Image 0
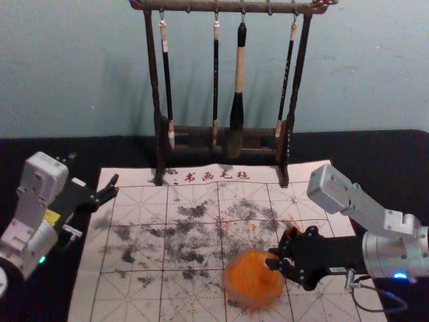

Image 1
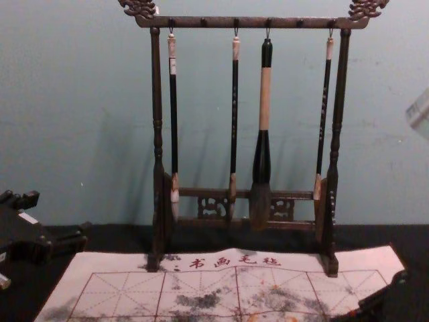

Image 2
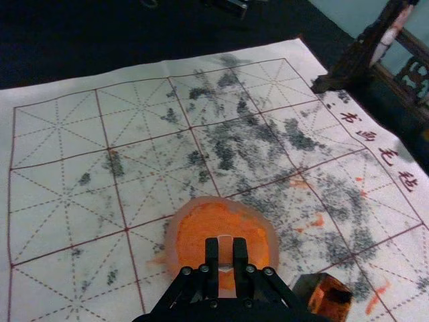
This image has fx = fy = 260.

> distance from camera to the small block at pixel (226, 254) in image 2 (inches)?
roughly 5.9 inches
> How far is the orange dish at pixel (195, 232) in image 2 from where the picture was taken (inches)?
roughly 9.2 inches
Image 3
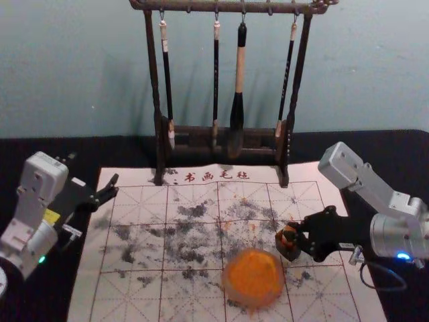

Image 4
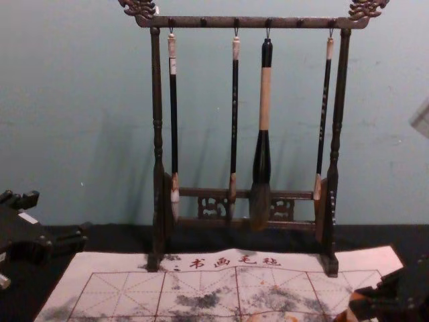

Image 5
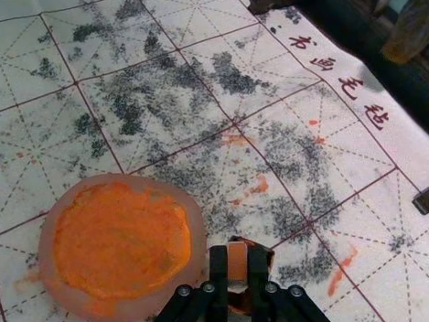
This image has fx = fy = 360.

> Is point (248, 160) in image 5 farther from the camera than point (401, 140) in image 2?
no
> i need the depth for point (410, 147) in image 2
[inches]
roughly 13.2 inches
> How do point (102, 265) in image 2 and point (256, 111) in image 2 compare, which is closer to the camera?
point (102, 265) in image 2
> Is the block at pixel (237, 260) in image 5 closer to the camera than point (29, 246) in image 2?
yes
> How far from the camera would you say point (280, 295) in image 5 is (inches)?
roughly 5.2 inches
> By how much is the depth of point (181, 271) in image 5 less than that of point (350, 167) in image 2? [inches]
3.4 inches
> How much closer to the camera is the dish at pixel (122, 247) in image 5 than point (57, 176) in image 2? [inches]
2.2 inches
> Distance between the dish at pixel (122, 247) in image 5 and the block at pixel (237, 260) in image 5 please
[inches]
roughly 3.6 inches
